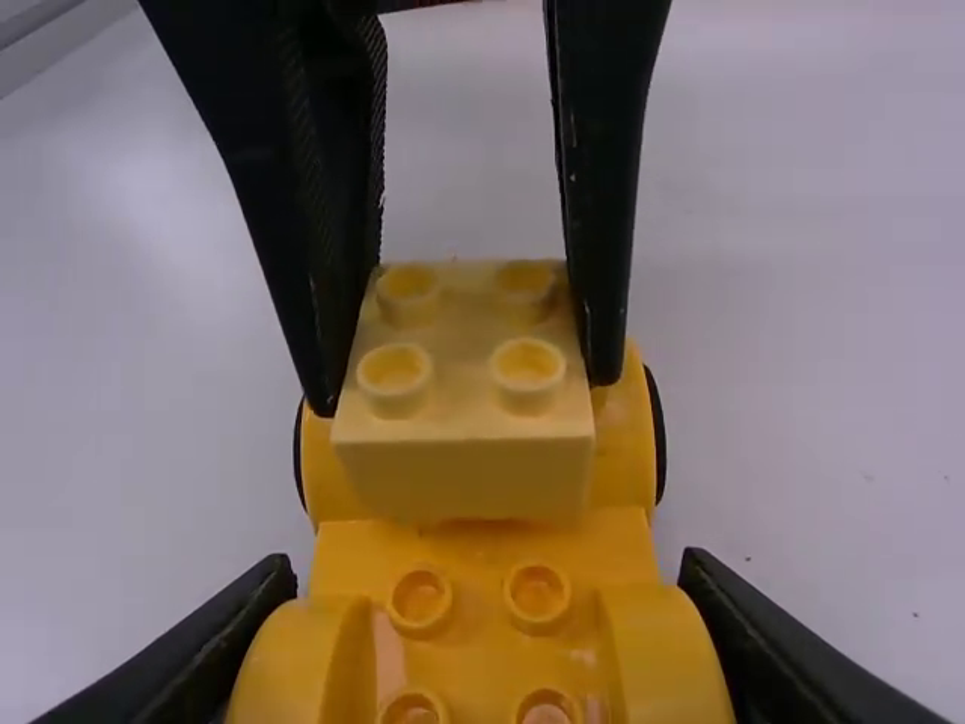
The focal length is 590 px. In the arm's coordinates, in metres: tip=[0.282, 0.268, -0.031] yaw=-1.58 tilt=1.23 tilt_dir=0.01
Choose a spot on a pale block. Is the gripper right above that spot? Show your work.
Pale block: pixel (465, 364)
Spot straight below the gripper: (488, 585)
Gap right in the image: about -0.001 m
Gap up in the image: about 0.016 m
Image right, in the arm's axes = (cos(yaw), sin(yaw)) = (cos(-1.58), sin(-1.58)) = (-0.009, -1.000)
Image up, in the arm's axes = (-sin(yaw), cos(yaw)) = (1.000, -0.009)
Move = gap right * image right + gap up * image up = -0.001 * (-0.009, -1.000) + 0.016 * (1.000, -0.009) = (0.016, 0.001) m
Target = tip + move = (0.282, 0.268) + (0.016, 0.001) = (0.298, 0.269) m
Distance to move = sqrt(0.016^2 + 0.001^2) = 0.016 m
Lined up (within 0.02 m)? 0.016 < 0.02, so yes
